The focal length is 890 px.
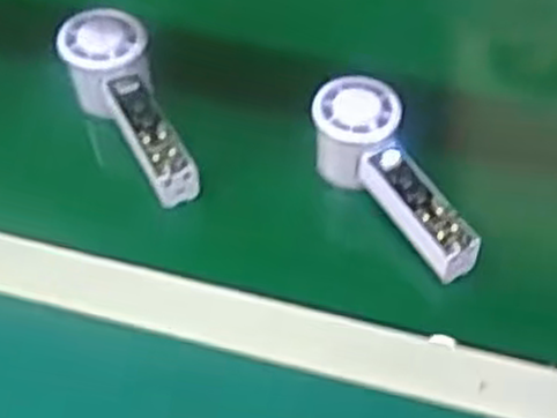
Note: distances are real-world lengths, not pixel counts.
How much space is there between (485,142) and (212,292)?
114.4cm

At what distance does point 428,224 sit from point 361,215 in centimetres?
10.8

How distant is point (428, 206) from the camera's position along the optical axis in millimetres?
566

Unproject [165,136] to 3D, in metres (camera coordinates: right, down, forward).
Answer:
(-0.073, -0.048, 0.623)

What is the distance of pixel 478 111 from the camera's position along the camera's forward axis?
64.18 inches

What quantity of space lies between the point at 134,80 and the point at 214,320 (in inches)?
7.38

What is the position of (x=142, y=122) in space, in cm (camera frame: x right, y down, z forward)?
(-8.9, -5.7, 62.8)

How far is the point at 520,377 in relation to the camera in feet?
1.66

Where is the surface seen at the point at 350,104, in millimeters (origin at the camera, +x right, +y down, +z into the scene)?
(49, -69, 597)

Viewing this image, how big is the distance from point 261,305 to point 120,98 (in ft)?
0.58

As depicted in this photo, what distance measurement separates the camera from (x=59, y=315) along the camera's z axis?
0.56 metres

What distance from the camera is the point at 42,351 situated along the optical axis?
55.6cm

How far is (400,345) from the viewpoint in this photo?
544 mm

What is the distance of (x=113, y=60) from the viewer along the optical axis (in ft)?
2.12

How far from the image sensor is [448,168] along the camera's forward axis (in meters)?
1.70

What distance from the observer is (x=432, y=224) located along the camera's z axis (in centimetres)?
55.5

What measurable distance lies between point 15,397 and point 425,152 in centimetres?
125.2
